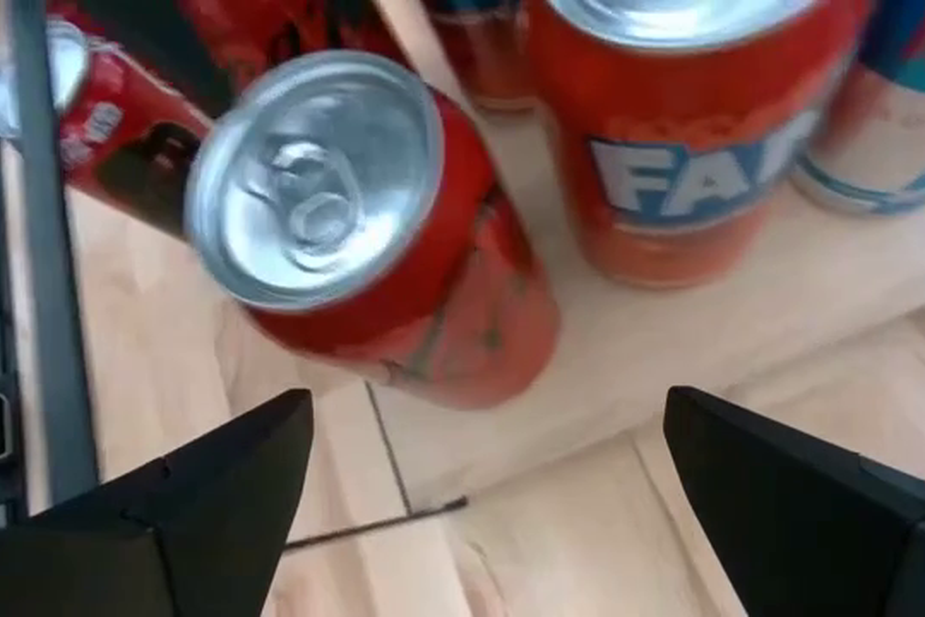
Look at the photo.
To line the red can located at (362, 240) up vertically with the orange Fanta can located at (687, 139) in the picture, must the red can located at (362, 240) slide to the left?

No.

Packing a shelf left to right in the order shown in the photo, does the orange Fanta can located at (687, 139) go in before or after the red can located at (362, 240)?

After.

